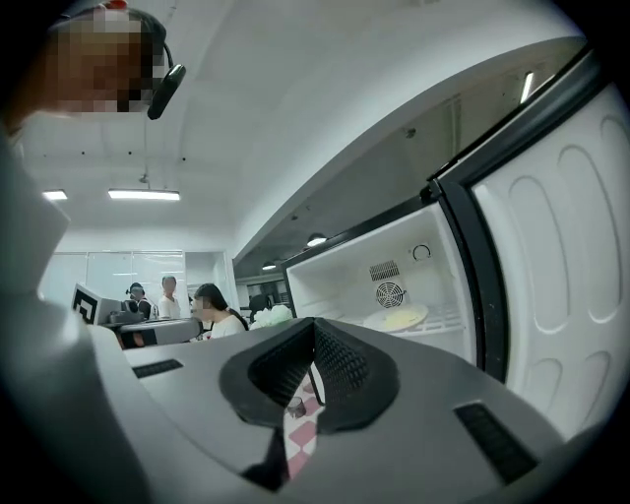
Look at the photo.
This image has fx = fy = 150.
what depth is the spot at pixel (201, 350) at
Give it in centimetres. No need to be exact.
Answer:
5 centimeters
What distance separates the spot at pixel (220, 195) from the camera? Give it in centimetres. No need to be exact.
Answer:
314 centimeters
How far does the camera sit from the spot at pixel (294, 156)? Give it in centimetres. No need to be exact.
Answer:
158 centimeters
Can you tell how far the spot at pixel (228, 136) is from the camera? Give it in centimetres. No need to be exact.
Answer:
196 centimeters
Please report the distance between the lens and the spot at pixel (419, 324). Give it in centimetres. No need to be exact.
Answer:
24 centimeters
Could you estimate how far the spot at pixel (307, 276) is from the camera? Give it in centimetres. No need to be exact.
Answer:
44 centimeters
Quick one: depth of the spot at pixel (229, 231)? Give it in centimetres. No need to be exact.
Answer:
332 centimeters
